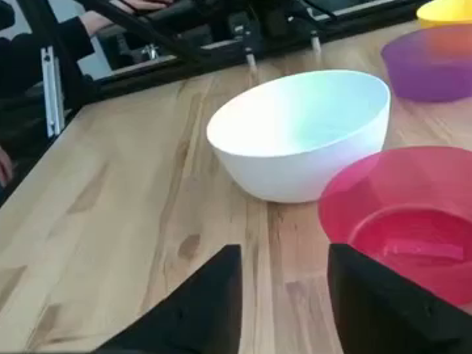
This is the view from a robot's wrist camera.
### My fingers vs the purple bowl at (439,59): how far apart, left to right?
1: 7.1 inches to the left 2: 7.1 inches to the right
2

### My fingers vs the large white plastic bowl at (304,125): how far apart, left to right?
1: 1.7 inches to the left 2: 1.7 inches to the right
2

### Looking at this wrist-camera photo, should the end effector go up or down to be pointed right at the purple bowl at (439,59)?
1: up 2: down
1

